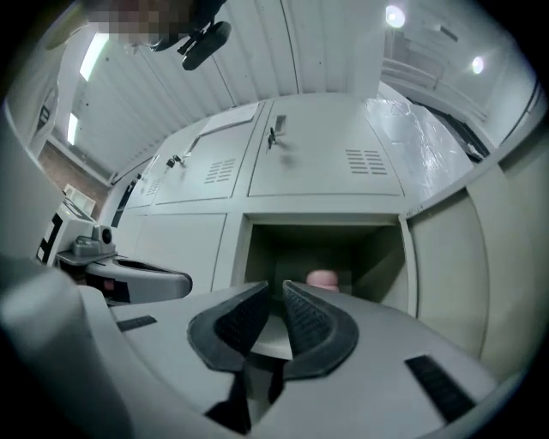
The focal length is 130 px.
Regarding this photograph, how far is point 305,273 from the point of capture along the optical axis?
1.716 feet

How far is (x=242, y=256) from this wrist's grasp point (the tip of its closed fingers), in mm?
94

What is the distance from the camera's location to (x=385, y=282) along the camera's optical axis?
0.738ft

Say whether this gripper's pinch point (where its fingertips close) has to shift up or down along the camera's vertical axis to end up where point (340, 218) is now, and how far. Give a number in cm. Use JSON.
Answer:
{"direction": "up", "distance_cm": 5.3}

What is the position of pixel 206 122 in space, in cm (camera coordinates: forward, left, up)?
(42.6, 28.7, 39.8)

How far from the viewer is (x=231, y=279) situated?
16.5cm

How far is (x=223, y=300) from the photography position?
6.4 cm

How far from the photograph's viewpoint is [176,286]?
9.8cm

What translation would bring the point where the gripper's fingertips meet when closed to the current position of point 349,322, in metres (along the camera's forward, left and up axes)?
(-0.065, -0.039, 0.008)

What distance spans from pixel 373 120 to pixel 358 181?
22.7 cm

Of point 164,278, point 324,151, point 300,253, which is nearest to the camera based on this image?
point 164,278

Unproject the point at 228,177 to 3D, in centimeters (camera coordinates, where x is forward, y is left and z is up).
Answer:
(24.6, 9.5, 8.3)

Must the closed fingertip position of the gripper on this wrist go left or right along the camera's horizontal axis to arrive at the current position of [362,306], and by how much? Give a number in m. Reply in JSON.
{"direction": "right", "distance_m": 0.052}

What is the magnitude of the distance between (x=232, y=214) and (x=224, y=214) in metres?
0.02

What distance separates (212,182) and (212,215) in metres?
0.08

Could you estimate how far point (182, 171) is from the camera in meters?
0.30

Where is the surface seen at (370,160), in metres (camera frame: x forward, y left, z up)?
(0.191, -0.170, 0.103)

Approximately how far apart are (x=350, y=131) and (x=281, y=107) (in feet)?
0.77

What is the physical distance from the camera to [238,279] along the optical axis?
0.18 meters

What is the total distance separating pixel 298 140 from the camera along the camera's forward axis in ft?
0.81

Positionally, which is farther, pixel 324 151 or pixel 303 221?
pixel 324 151

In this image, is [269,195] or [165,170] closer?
[269,195]

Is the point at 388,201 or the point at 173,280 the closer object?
the point at 173,280

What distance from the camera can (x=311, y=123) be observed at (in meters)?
0.27

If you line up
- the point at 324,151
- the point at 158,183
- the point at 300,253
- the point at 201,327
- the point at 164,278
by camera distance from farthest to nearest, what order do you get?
the point at 300,253
the point at 158,183
the point at 324,151
the point at 164,278
the point at 201,327

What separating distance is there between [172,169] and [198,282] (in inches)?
14.30

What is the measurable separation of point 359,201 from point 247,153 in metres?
0.24
